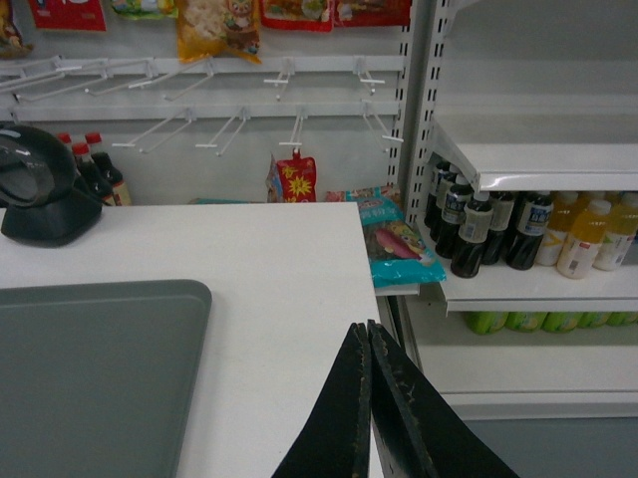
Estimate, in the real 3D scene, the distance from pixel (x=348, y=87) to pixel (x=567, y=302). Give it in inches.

approximately 26.7in

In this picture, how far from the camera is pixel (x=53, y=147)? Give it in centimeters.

approximately 45.2cm

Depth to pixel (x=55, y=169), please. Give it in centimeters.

approximately 45.0cm

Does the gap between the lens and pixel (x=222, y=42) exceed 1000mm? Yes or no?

no

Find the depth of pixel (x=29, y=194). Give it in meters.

approximately 0.462m

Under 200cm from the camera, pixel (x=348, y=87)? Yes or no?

yes

